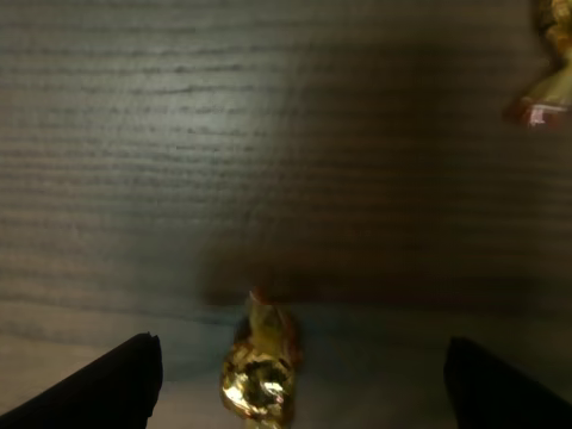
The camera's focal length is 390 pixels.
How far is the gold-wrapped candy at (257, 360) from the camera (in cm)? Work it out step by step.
Real size ≈ 2.1 cm
Opposite edges: (226, 356), (297, 366)
Size in pixels = √((297 - 226)² + (366 - 356)²) = 72 px
Distance = focal length × real size / size in pixels = 390 × 2.1 / 72 = 11.4 cm
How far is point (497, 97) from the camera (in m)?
0.105
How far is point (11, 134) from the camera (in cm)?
10.9
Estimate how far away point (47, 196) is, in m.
0.113
